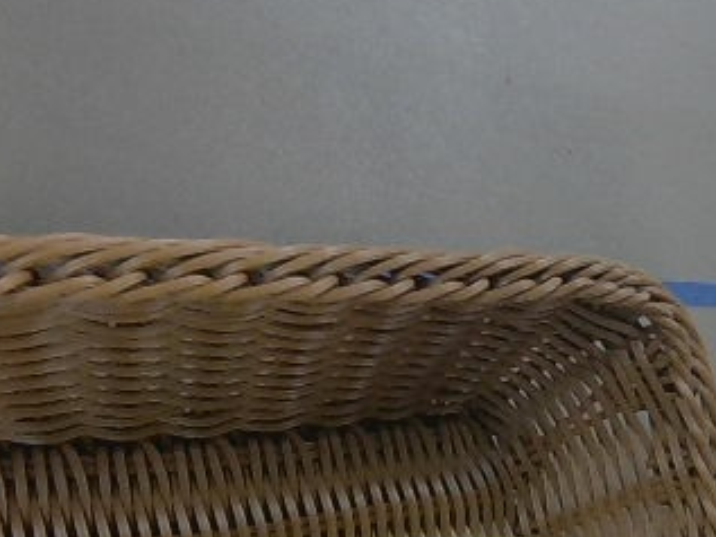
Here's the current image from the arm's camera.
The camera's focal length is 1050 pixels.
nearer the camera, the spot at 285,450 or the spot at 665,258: The spot at 285,450
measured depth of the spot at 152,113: 332 millimetres
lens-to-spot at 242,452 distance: 283 millimetres
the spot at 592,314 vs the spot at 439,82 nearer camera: The spot at 592,314
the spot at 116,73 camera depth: 331 millimetres
